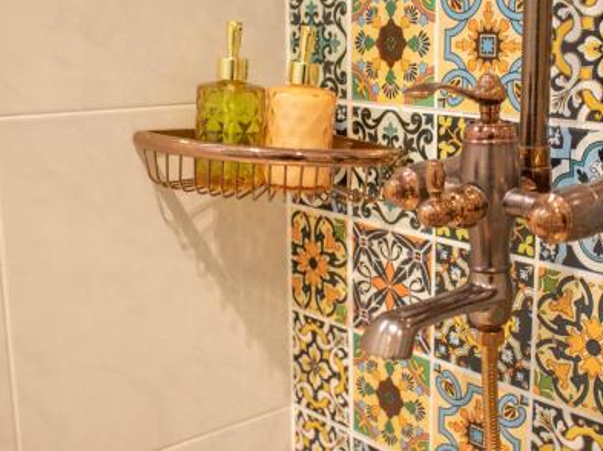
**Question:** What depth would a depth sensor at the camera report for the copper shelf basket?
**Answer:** 116.2 centimeters

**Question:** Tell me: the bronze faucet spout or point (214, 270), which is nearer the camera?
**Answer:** the bronze faucet spout

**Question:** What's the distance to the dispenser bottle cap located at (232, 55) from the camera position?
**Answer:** 117.6 centimeters

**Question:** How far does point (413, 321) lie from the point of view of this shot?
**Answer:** 94.7 centimeters

